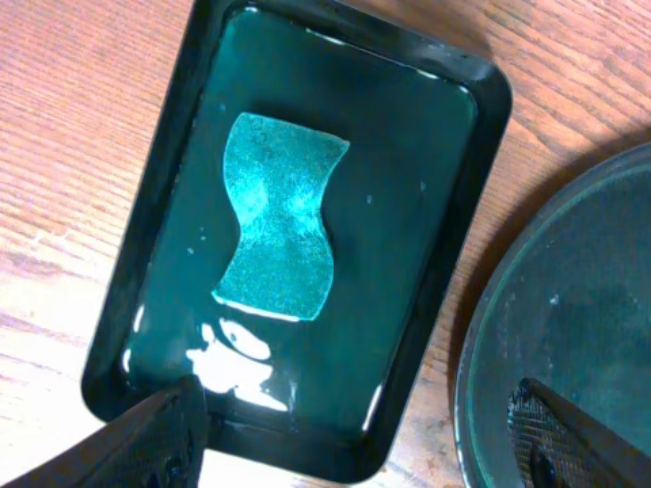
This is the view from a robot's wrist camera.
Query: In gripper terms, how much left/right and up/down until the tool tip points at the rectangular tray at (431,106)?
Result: Right 4.9 centimeters, up 2.7 centimeters.
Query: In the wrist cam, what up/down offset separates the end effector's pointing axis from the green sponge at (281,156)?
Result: Up 0.4 centimeters.
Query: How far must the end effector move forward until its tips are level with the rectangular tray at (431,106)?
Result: 23.0 centimeters.
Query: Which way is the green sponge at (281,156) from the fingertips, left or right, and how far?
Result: Left 4.5 centimeters.
